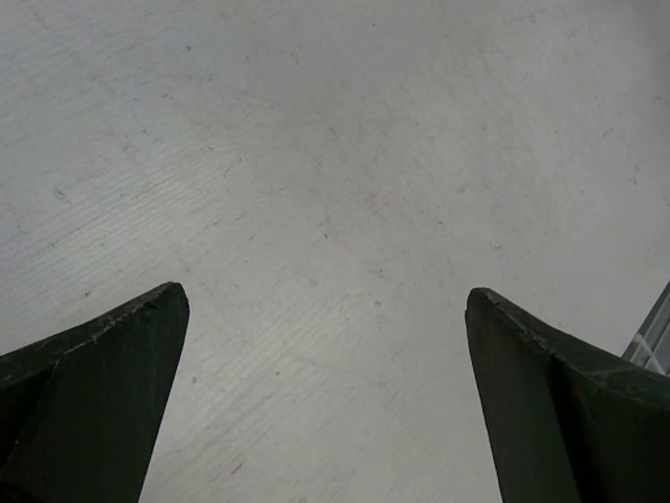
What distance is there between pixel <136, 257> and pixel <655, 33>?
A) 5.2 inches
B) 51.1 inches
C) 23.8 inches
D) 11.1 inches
C
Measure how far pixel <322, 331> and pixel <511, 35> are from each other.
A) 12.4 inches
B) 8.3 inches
A
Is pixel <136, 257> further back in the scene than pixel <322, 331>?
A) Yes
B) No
B
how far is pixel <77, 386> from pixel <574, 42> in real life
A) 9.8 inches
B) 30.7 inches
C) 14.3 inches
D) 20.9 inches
D
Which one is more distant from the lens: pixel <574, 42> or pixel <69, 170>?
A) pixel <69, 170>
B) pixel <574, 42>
B
